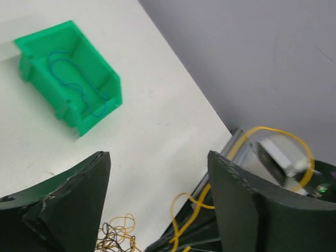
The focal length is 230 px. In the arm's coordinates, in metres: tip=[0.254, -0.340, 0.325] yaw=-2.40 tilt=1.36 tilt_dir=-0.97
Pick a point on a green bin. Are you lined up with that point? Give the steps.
Green bin: pixel (87, 118)
Going straight down, the gripper lands at: (55, 203)
Error right in the image ≈ 0.017 m
Error up in the image ≈ 0.144 m
Image right, in the arm's axes = (cos(yaw), sin(yaw)) = (cos(-2.40), sin(-2.40)) = (-0.737, -0.675)
Image up, in the arm's axes = (-sin(yaw), cos(yaw)) = (0.675, -0.737)
Move = error right · image right + error up · image up = 0.017 · (-0.737, -0.675) + 0.144 · (0.675, -0.737) = (0.085, -0.118) m
New position = tip + move = (0.254, -0.340) + (0.085, -0.118) = (0.339, -0.458) m
Length of the move = √(0.085² + (-0.118)²) = 0.145 m
Lined up (within 0.02 m)? 0.145 ≥ 0.02, so no
